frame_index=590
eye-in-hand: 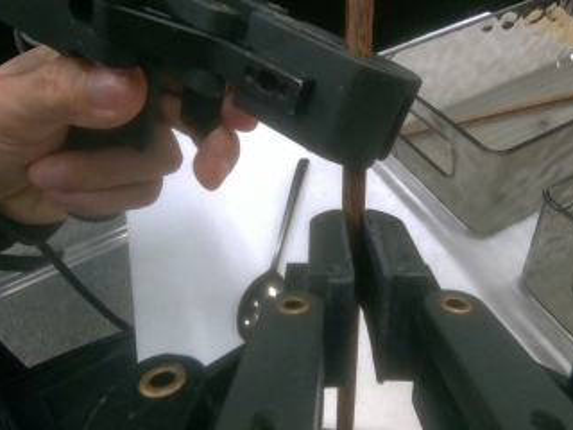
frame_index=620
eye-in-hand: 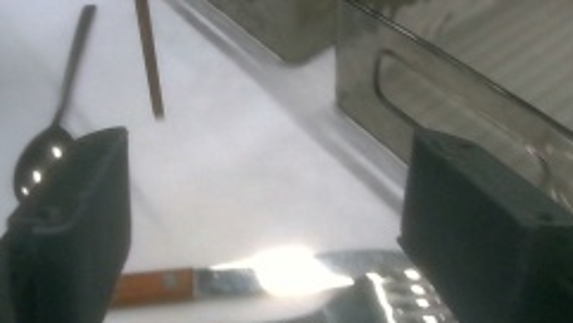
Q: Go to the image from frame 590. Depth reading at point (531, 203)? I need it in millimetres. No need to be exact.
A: 251 mm
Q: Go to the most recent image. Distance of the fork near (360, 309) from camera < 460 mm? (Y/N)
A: Y
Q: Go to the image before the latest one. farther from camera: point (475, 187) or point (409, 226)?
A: point (409, 226)
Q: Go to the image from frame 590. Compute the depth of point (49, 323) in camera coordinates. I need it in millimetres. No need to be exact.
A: 1176 mm
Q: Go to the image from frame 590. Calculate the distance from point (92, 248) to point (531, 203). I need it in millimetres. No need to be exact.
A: 1362 mm
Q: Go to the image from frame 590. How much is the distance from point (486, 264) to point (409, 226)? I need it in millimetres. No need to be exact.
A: 60 mm
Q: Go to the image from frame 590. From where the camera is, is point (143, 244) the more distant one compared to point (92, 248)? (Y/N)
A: N
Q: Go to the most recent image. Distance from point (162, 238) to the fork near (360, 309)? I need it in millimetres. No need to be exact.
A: 96 mm
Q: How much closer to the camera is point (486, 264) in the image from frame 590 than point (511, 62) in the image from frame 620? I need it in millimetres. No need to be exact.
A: 60 mm
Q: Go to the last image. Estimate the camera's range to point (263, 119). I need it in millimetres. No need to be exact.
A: 291 mm
